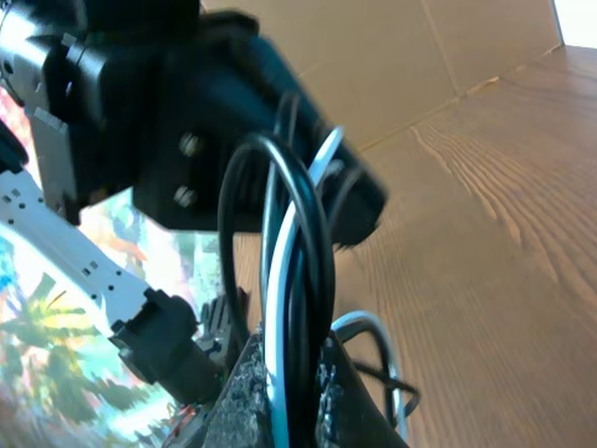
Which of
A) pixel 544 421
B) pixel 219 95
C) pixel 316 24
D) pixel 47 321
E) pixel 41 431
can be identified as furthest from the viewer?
pixel 41 431

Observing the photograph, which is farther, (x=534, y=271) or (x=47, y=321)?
(x=47, y=321)

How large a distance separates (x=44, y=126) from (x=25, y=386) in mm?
1555

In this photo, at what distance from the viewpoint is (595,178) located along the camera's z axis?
0.49 m

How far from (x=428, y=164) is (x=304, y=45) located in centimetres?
36.7

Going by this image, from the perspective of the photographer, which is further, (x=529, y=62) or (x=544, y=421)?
(x=529, y=62)

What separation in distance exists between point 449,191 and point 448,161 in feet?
0.32

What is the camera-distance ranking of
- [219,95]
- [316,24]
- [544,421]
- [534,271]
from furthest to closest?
[316,24], [534,271], [544,421], [219,95]

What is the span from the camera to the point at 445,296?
459 mm

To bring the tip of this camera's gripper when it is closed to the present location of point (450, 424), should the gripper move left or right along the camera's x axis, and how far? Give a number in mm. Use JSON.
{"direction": "right", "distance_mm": 132}

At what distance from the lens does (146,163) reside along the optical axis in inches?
5.35

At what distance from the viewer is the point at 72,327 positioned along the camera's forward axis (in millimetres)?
1189

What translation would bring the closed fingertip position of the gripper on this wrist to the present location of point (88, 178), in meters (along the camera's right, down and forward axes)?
(-0.064, -0.049, 0.033)

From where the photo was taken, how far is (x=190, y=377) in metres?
0.47

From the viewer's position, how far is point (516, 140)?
2.106 ft

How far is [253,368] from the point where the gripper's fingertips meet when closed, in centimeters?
1.9

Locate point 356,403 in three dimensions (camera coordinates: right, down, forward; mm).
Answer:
(9, 29, 66)

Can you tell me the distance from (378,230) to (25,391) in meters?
1.35

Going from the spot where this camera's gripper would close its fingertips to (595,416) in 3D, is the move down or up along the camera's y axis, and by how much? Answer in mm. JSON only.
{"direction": "down", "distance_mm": 104}

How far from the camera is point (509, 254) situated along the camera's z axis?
0.46 metres

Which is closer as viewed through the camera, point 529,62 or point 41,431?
point 529,62

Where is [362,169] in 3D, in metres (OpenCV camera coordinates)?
(0.021, -0.018, 0.132)

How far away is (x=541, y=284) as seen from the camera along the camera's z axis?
16.06 inches

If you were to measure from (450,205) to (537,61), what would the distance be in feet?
1.56

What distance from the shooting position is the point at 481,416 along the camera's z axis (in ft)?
1.10

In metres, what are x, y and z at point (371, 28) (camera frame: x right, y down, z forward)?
(0.149, -0.403, 0.829)
